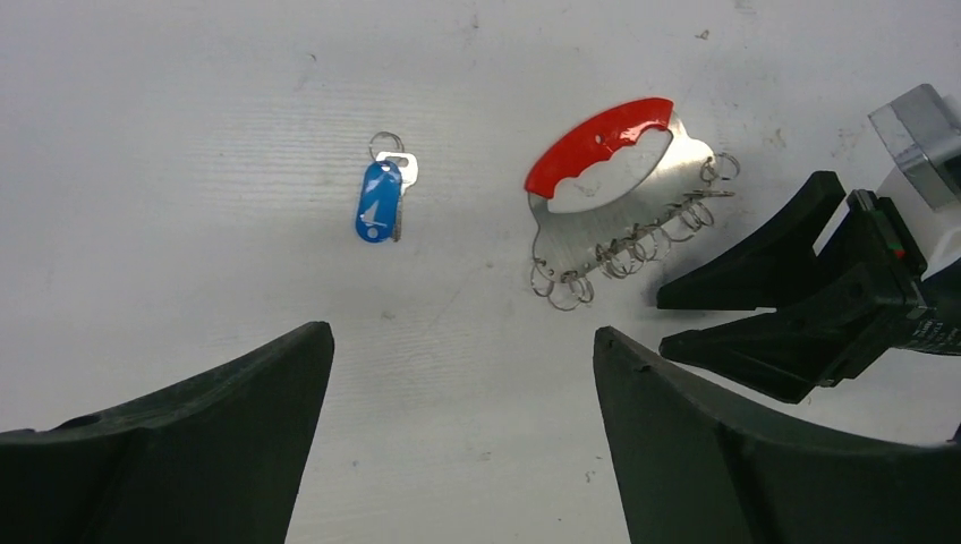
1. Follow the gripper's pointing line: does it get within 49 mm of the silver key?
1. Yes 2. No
2. No
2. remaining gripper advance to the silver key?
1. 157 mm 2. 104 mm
1. 157 mm
